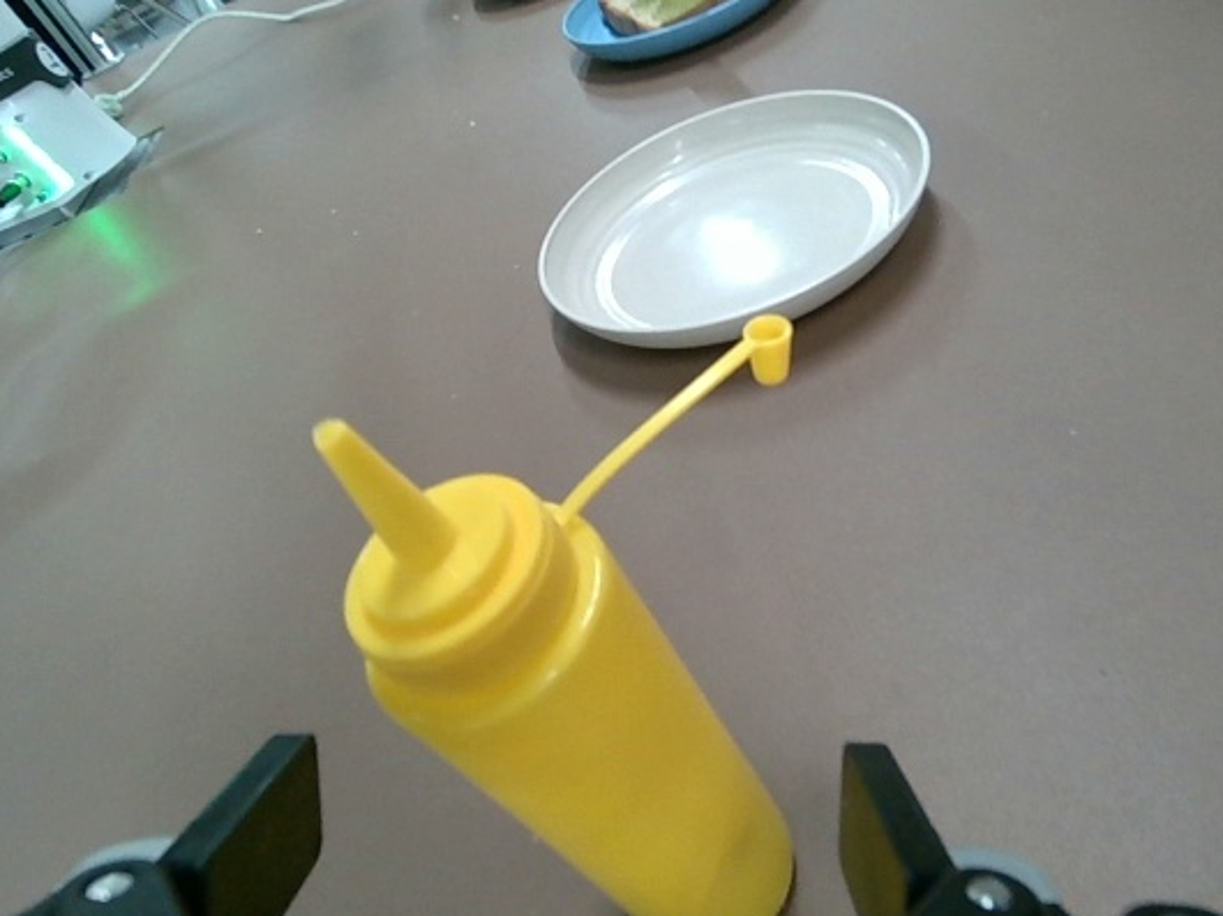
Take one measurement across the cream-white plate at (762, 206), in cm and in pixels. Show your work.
Real span ~ 19.7 cm
Opposite edges: (542, 288), (929, 151)
Apparent span = sqrt((929 - 542)**2 + (288 - 151)**2) = 411 px
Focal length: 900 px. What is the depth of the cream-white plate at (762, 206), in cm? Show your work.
Distance from the camera = focal length * real span / apparent span = 900 * 19.7 / 411 = 43.1 cm
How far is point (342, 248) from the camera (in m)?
0.629
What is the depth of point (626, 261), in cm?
46.9
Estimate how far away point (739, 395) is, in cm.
37.7
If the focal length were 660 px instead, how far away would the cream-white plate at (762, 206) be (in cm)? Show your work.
Distance from the camera = focal length * real span / apparent span = 660 * 19.7 / 411 = 31.6 cm
